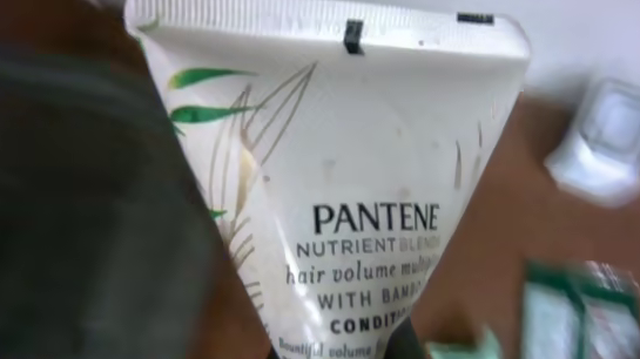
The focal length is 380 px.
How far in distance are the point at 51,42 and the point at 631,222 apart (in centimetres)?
88.9

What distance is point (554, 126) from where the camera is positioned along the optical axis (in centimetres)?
55.7

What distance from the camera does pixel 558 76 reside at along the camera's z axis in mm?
521

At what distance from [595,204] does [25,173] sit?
74.8 centimetres

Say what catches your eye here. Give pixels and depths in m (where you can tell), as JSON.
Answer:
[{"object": "tube", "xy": [336, 178]}, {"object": "scanner", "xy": [610, 137], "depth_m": 0.470}]

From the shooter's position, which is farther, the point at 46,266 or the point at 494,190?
the point at 494,190

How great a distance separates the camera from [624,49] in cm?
45.2

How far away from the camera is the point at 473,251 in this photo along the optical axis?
0.49m

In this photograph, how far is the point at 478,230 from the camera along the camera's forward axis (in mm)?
502

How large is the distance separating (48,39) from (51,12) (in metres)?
0.04

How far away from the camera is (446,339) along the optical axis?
0.45 meters

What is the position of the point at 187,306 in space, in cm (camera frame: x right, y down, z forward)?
(-15.6, 15.0, 45.1)

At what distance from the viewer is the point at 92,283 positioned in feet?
1.47

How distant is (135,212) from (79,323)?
137 millimetres

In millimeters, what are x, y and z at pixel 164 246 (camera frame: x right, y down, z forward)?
(-186, 82, 465)

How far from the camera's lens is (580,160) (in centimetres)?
47.2

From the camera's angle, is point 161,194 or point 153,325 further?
point 161,194

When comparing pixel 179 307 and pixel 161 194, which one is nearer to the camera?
pixel 179 307
